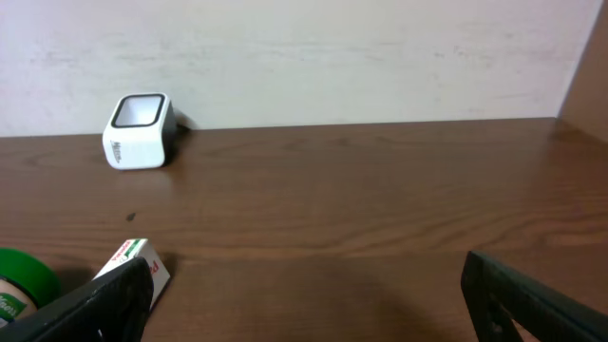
[INFO] jaw tips to the box @ column 136, row 247 forward along the approach axis: 5.5 inches
[INFO] the box @ column 136, row 247 offset from gripper (L/R): left by 5.6 inches
